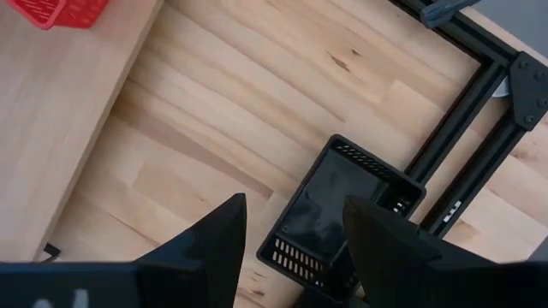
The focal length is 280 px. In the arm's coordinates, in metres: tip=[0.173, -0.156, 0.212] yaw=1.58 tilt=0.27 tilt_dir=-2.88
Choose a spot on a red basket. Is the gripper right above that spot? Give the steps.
Red basket: pixel (65, 13)
Where the gripper would land: (293, 154)
Gap right in the image ~ -0.188 m
Gap up in the image ~ 0.125 m
Image right, in the arm's axes = (cos(yaw), sin(yaw)) = (cos(1.58), sin(1.58)) = (-0.009, 1.000)
Image up, in the arm's axes = (-sin(yaw), cos(yaw)) = (-1.000, -0.009)
Move = gap right * image right + gap up * image up = -0.188 * (-0.009, 1.000) + 0.125 * (-1.000, -0.009) = (-0.123, -0.189) m
Target = tip + move = (0.173, -0.156) + (-0.123, -0.189) = (0.050, -0.345) m
Length of the move = sqrt((-0.123)**2 + (-0.189)**2) = 0.225 m
Lined up (within 0.02 m)? 0.225 >= 0.02, so no
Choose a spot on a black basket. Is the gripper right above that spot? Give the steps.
Black basket: pixel (303, 249)
Where the gripper would land: (293, 154)
Gap right in the image ~ 0.013 m
Gap up in the image ~ -0.117 m
Image right, in the arm's axes = (cos(yaw), sin(yaw)) = (cos(1.58), sin(1.58)) = (-0.009, 1.000)
Image up, in the arm's axes = (-sin(yaw), cos(yaw)) = (-1.000, -0.009)
Move = gap right * image right + gap up * image up = 0.013 * (-0.009, 1.000) + (-0.117) * (-1.000, -0.009) = (0.117, 0.014) m
Target = tip + move = (0.173, -0.156) + (0.117, 0.014) = (0.290, -0.142) m
Length of the move = sqrt(0.117**2 + 0.014**2) = 0.118 m
Lined up (within 0.02 m)? 0.118 >= 0.02, so no
